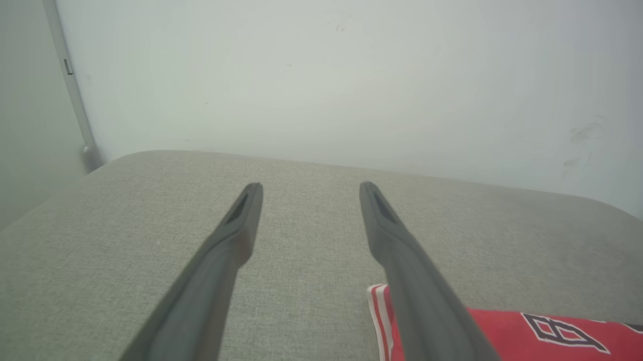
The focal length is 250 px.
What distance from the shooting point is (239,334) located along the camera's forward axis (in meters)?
0.192

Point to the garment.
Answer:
(528, 333)

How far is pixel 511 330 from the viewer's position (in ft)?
0.667

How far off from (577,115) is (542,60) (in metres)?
0.211

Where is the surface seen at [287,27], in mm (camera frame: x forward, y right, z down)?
(551, -74, -325)

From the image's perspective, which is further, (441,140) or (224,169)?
(441,140)

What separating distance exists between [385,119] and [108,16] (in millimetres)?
695

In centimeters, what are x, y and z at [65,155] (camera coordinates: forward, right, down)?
(60.3, -65.4, -4.1)

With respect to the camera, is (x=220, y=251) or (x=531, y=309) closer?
(x=220, y=251)

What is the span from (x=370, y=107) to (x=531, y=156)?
50.5cm

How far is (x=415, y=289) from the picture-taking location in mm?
61

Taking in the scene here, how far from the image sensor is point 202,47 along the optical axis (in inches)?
22.50

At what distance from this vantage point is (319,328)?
0.203m

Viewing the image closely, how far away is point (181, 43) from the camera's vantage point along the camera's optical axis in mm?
566

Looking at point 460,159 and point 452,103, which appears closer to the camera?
point 452,103

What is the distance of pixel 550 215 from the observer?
412 mm

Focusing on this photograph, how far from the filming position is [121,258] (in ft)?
0.781

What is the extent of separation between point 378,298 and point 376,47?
0.539 meters
